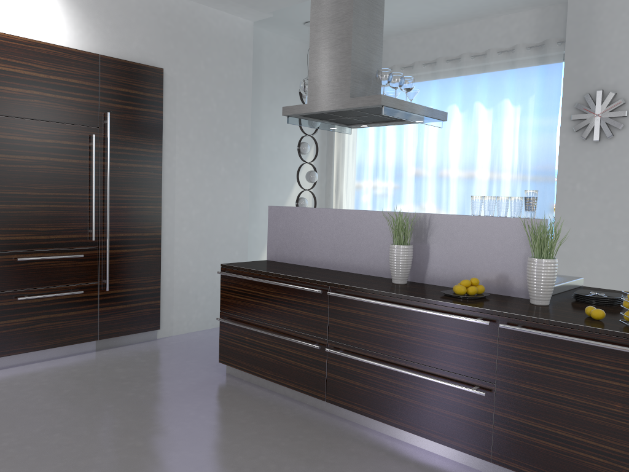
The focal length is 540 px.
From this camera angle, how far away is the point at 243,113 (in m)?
5.72

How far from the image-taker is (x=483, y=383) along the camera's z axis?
2.72m

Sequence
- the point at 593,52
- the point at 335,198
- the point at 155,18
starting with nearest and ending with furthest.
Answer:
the point at 155,18
the point at 593,52
the point at 335,198

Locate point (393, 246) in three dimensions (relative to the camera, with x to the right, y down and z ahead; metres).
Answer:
(0.49, 0.06, 3.40)

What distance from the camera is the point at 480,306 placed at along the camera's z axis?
2750 mm

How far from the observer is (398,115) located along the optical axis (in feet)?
12.9

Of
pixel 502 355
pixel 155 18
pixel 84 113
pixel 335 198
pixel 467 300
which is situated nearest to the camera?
pixel 502 355

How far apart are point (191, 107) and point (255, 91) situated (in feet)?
6.07

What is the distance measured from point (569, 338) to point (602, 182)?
358 centimetres

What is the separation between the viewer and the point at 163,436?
121 inches

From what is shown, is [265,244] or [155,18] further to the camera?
[265,244]

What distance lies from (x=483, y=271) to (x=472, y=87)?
12.5ft

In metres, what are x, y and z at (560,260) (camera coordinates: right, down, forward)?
(2.56, 0.26, 5.67)

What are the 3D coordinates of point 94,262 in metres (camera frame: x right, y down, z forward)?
(-1.85, 0.23, 4.59)

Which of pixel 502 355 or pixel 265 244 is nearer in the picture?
pixel 502 355

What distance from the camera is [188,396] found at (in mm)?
3717

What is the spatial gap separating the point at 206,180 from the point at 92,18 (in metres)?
1.73

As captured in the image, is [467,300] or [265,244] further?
[265,244]

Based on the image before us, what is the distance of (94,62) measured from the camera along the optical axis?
4.46m

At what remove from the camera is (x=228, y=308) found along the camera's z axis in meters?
4.09

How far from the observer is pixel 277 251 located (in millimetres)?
4394

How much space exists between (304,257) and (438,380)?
1632mm

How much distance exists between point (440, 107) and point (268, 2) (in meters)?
2.54
